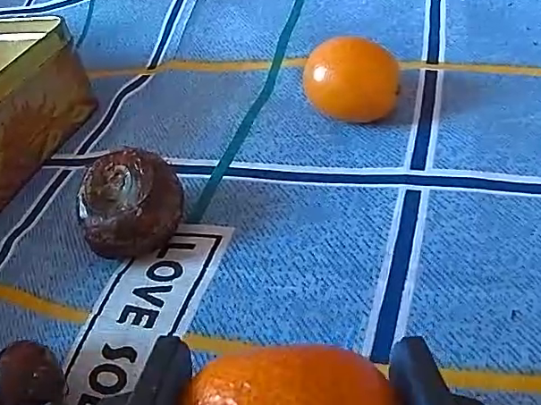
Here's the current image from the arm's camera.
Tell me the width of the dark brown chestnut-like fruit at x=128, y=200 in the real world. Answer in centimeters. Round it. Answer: 4 centimeters.
